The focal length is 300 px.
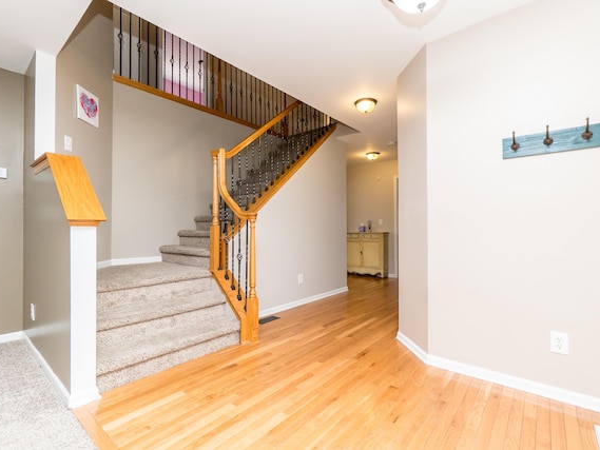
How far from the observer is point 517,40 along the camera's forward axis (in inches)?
77.1

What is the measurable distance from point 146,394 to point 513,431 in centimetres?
204

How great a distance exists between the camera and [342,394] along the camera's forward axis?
185 centimetres

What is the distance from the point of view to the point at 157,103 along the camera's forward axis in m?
3.92

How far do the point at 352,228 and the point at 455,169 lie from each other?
5121 millimetres

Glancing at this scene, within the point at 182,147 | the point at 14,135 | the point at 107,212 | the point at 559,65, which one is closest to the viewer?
the point at 559,65

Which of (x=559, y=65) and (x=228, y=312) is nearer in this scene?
(x=559, y=65)

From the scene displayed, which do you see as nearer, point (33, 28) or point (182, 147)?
point (33, 28)

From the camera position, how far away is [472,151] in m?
2.11

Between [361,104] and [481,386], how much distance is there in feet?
9.41

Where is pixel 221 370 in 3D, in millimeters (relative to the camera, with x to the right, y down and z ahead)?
(-555, 1039, 2172)

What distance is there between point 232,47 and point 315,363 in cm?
261

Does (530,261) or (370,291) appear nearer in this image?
(530,261)

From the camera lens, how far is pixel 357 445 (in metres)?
1.41

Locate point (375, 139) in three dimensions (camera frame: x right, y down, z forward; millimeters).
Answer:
(1267, -1421, 5011)

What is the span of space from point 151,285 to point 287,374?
4.56ft

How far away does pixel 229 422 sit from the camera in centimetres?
159

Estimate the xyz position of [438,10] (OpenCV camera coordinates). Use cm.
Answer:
(92, -143, 199)

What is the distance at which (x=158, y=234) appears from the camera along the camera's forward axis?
12.8 feet

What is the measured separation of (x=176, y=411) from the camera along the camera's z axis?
169 cm

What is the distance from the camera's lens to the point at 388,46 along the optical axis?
7.93ft

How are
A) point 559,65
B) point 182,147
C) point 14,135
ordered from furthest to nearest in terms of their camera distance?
point 182,147 > point 14,135 > point 559,65

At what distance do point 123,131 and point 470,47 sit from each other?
358cm
